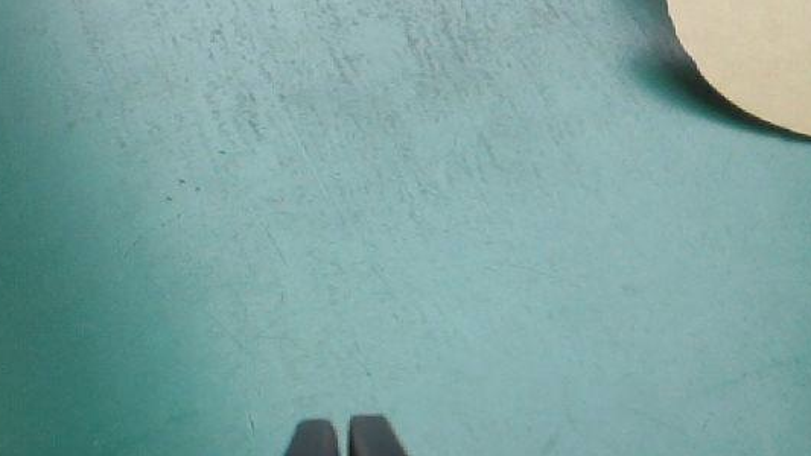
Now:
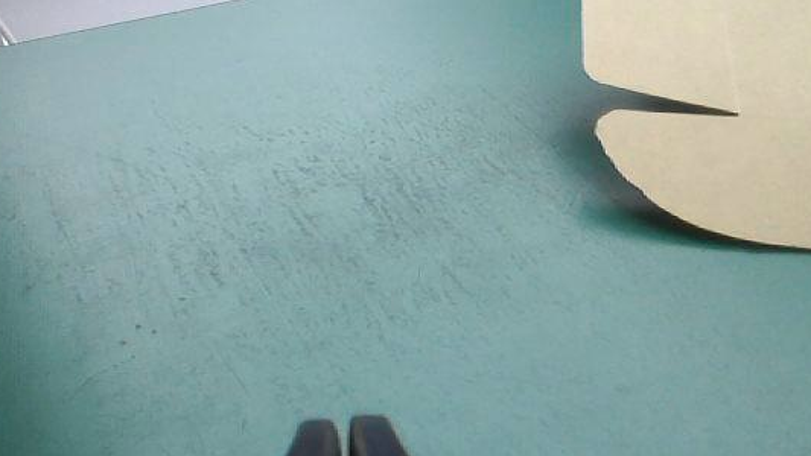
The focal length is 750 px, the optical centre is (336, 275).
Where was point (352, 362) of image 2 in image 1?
[383, 239]
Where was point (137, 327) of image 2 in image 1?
[181, 182]
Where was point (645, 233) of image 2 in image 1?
[687, 108]
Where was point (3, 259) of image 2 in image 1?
[41, 86]
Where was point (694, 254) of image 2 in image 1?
[730, 139]
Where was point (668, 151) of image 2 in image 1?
[734, 17]
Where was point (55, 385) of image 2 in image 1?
[109, 240]
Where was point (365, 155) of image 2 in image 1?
out of view
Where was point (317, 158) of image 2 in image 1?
out of view
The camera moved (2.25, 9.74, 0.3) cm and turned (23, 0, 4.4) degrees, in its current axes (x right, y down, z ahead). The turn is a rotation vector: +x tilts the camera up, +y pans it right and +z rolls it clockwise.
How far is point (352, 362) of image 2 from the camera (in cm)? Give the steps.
Same point in image 1: (383, 239)
Lens distortion: small
Corrected for the turn = (383, 239) rotated by (-23, 0, -4.4) degrees = (395, 547)
Shift in y = 547 - 362 = 185 px
Pixels from centre = 547 - 275 = 272 px
Depth = (focal length × move down - pixels from centre × move ahead) / shift = (750 × 9.74 - 272 × 0.3) / 185 = (7305 - 81.6) / 185 = 7223.4 / 185 = 39.0 cm
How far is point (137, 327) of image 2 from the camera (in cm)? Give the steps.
Same point in image 1: (181, 182)
Lens distortion: small
Corrected for the turn = (181, 182) rotated by (-23, 0, -4.4) degrees = (181, 502)
Shift in y = 502 - 327 = 175 px
Pixels from centre = 502 - 275 = 227 px
Depth = (focal length × move down - pixels from centre × move ahead) / shift = (750 × 9.74 - 227 × 0.3) / 175 = (7305 - 68.1) / 175 = 7236.9 / 175 = 41.4 cm
